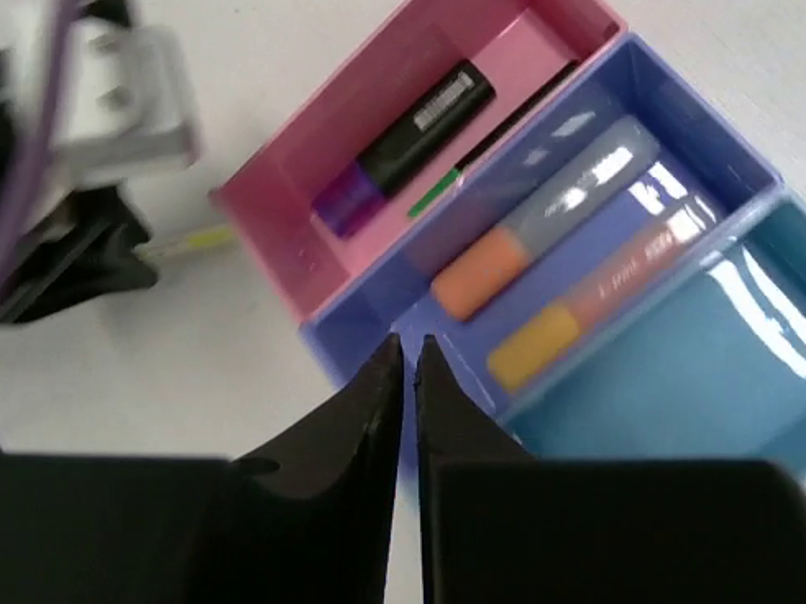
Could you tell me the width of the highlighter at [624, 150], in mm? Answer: ~23 mm
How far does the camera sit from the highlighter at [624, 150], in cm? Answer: ~27.9 cm
